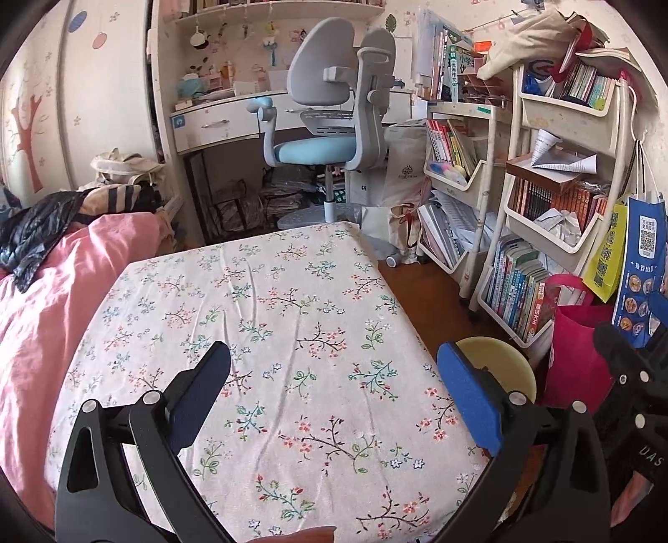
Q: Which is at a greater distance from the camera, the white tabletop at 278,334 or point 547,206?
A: Point 547,206 is the more distant one.
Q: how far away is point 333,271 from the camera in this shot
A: About 384 mm from the camera.
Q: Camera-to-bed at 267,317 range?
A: Looks like 317 mm.
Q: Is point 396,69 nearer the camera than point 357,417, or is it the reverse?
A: Going with point 357,417.
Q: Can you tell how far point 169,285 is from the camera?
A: It's about 383 mm away.
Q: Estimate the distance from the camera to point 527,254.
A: Depth: 660 mm.
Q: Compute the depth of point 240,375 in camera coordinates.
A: The depth is 246 mm.
